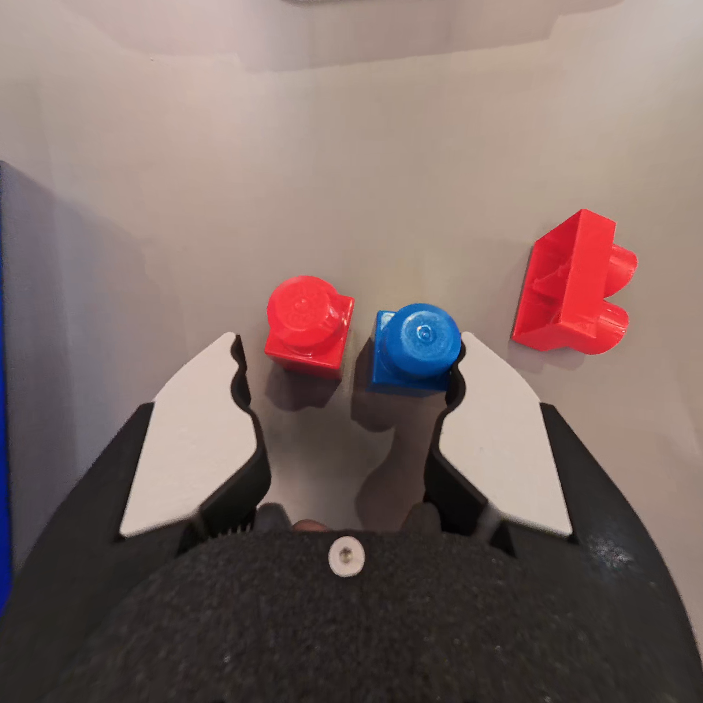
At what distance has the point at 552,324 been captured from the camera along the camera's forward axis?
0.435ft

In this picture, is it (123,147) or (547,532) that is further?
(123,147)

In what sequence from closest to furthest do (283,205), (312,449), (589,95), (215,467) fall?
(215,467) → (312,449) → (283,205) → (589,95)

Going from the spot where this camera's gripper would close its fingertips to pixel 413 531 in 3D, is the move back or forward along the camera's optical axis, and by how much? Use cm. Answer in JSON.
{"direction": "back", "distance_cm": 8.8}

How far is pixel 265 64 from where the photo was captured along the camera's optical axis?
0.201m

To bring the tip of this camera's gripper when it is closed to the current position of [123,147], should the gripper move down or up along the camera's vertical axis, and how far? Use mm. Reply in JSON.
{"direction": "up", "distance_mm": 118}

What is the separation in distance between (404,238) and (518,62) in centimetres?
16.4

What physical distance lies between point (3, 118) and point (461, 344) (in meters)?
0.308

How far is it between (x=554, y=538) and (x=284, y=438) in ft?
0.384

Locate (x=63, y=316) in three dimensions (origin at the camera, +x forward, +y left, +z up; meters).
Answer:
(0.159, 0.155, 0.019)

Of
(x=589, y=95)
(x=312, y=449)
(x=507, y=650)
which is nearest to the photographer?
(x=507, y=650)

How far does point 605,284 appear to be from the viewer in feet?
0.442

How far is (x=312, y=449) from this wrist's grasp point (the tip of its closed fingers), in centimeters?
6.1

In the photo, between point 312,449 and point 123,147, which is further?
point 123,147

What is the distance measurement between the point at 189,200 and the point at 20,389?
0.133m

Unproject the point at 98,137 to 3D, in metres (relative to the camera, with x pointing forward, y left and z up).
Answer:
(0.185, 0.158, 0.134)

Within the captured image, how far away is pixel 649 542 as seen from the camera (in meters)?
0.055

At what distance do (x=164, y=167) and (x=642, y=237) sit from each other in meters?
0.293

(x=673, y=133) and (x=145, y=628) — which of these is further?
(x=673, y=133)

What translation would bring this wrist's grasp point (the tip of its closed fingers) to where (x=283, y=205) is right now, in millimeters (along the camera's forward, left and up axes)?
(34, 40, 78)

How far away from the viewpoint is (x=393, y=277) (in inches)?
6.63

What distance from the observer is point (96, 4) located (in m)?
0.209

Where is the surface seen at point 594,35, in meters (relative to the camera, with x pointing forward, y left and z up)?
(0.213, -0.176, 0.228)

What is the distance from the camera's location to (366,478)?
0.145m

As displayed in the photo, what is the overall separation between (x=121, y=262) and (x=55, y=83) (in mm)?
143

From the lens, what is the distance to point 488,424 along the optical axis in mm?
79

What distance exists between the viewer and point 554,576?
50 mm
